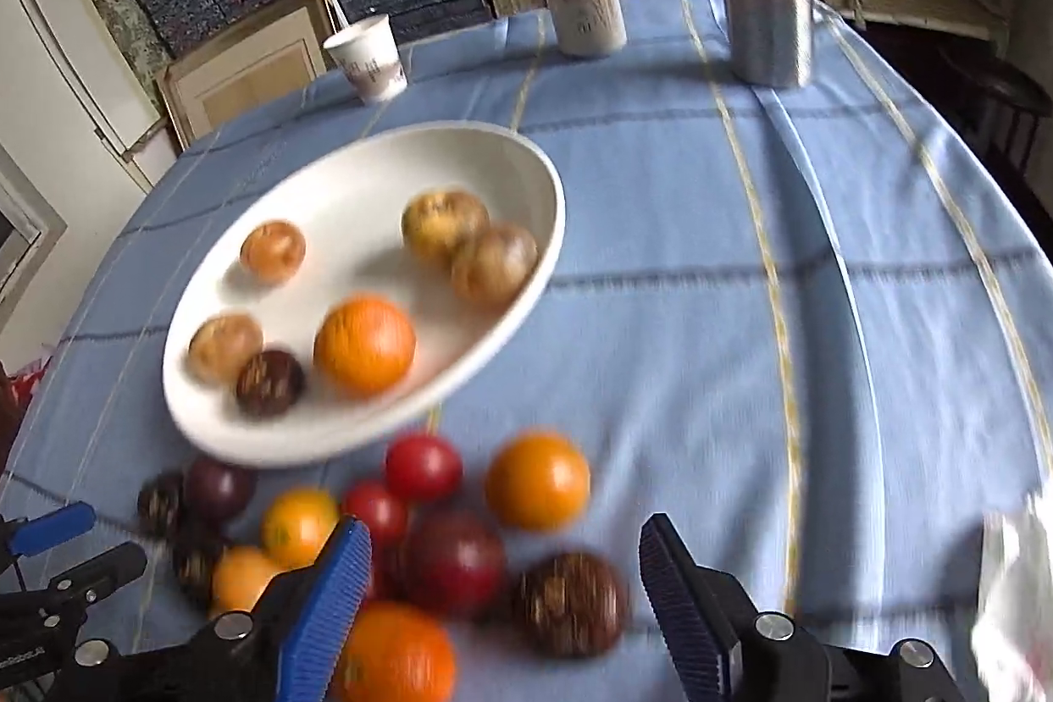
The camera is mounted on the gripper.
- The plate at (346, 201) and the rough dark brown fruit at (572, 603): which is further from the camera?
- the plate
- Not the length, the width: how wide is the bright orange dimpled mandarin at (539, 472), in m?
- approx. 0.04 meters
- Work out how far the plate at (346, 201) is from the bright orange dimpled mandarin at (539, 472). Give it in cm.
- approx. 27 centimeters
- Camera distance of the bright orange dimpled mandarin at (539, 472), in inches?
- approx. 7 inches
